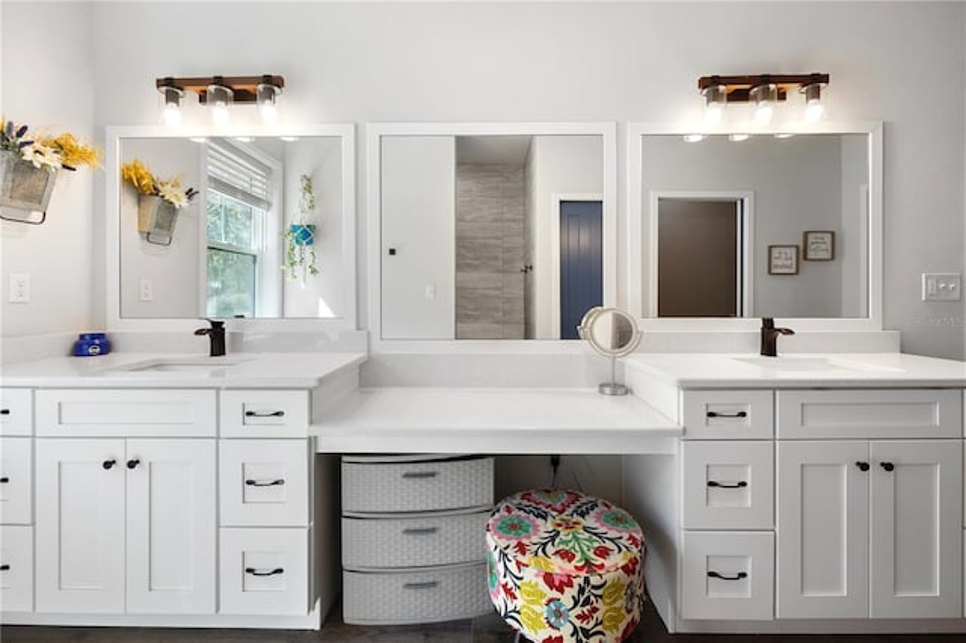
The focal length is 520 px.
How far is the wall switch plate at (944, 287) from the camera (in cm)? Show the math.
Edge pixels: (921, 287), (961, 287)
Physical span: about 16.1 cm
Span in pixels = 961 - 921 = 40 px
Distance from the camera = focal length * physical span / span in pixels = 520 * 16.1 / 40 = 209.3 cm
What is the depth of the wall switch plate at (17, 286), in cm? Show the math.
Edge pixels: (18, 273), (18, 303)
Physical span: about 10.5 cm
Span in pixels = 303 - 273 = 30 px
Distance from the camera = focal length * physical span / span in pixels = 520 * 10.5 / 30 = 182.0 cm
